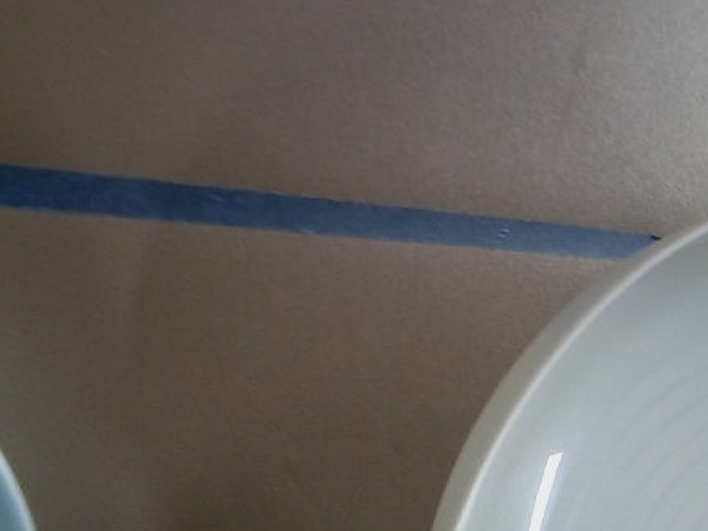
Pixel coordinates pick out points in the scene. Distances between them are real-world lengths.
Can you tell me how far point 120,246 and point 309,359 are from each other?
6.0cm

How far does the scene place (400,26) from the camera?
0.222 m

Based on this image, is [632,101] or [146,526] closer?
[146,526]

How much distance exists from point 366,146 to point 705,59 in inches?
5.46

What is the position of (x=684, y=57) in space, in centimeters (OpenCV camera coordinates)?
(11.6, -7.3, 26.8)

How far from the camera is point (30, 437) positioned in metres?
0.186

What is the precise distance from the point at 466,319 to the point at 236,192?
0.082 meters

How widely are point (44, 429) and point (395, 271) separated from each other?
10.3 cm

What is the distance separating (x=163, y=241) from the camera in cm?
19.7

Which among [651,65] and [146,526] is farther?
[651,65]

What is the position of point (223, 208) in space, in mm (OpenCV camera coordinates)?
(-34, -15, 203)

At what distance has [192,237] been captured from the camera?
0.200 meters

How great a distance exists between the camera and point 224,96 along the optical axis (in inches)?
7.95

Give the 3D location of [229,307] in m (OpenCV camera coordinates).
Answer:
(-0.033, 0.011, 0.205)

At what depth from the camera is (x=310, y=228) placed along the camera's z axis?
21.3cm

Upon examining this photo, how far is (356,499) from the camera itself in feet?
0.735

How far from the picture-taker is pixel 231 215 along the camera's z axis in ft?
0.669

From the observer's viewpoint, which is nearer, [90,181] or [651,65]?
[90,181]

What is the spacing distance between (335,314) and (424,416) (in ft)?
0.145

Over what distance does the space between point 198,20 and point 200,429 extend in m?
0.107

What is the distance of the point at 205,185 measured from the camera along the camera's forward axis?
0.201 meters
